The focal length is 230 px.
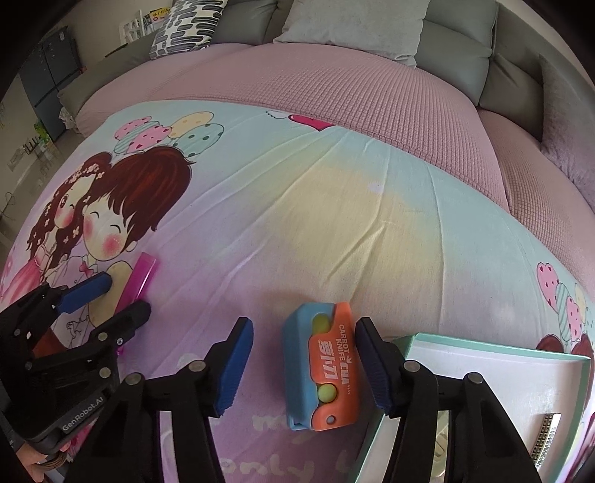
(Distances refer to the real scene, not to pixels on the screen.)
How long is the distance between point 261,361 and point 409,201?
16.4 centimetres

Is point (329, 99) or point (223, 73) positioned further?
point (223, 73)

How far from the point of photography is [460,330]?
5.01 inches

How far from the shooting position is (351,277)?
5.69 inches

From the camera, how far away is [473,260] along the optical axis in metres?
0.149

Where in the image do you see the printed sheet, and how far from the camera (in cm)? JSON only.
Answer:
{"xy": [335, 222], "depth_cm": 16.0}

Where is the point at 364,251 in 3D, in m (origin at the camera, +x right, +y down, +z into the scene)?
(0.042, -0.007, 0.151)

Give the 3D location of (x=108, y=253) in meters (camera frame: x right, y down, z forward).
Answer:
(-0.172, -0.007, 0.150)

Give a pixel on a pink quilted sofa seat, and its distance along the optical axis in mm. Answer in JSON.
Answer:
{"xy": [372, 93], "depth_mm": 271}

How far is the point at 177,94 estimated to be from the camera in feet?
0.990

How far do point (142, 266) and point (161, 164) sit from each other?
0.119 metres

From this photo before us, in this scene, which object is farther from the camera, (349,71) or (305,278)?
(349,71)

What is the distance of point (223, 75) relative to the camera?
1.046 feet

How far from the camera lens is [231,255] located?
150 mm

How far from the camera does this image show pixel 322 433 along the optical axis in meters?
0.107

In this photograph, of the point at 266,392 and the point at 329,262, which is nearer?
the point at 266,392

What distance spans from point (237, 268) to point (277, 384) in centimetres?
7.8

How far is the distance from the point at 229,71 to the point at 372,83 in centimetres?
28.3

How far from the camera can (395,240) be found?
15.5cm
